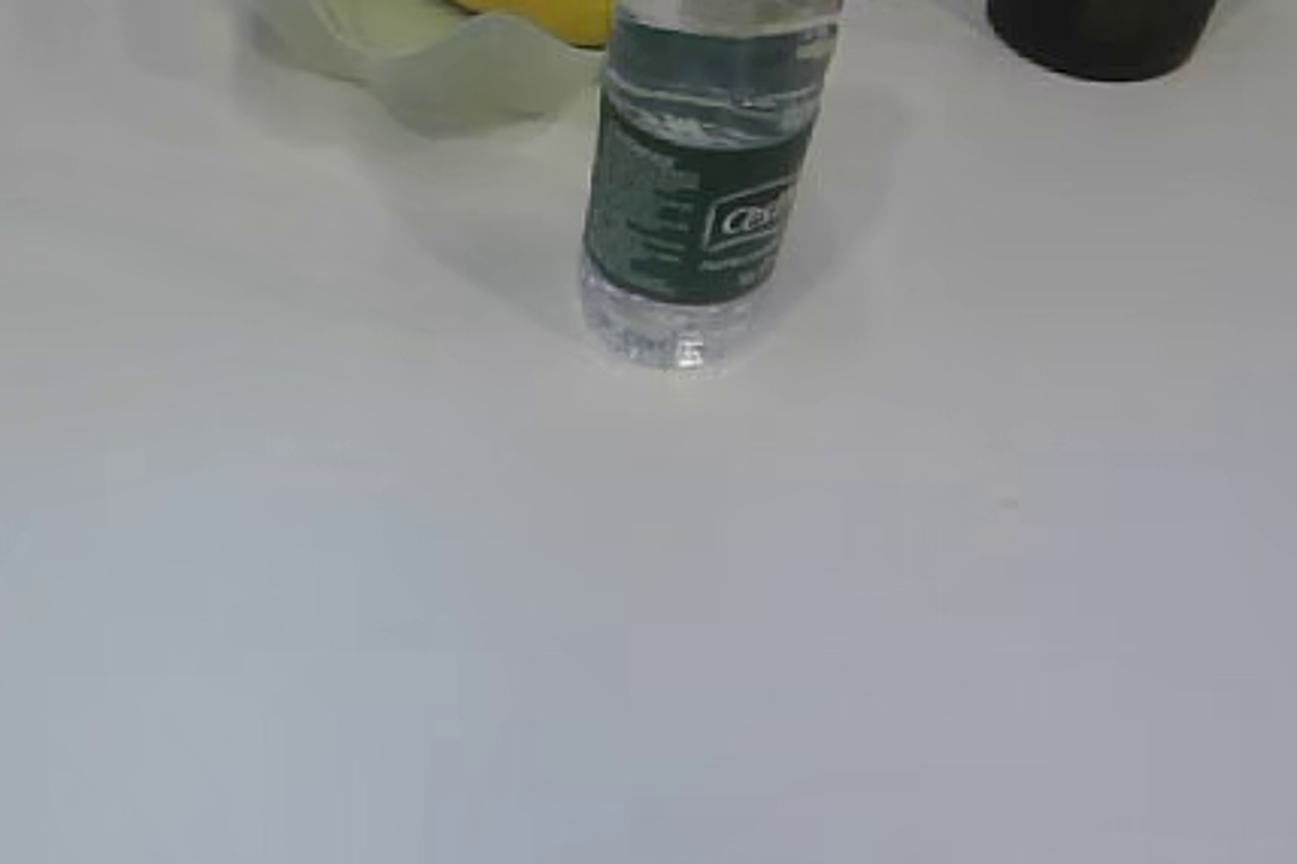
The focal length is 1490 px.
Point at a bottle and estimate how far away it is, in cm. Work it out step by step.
Position in the image: (722, 34)
Opposite edges: (600, 126), (799, 164)
Apparent size = √((799 - 600)² + (164 - 126)²) = 203 px
Actual size ≈ 5.6 cm
Distance = focal length × actual size / apparent size = 1490 × 5.6 / 203 = 41.1 cm
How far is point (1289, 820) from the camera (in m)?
0.377
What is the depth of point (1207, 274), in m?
0.497
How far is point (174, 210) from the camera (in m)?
0.509
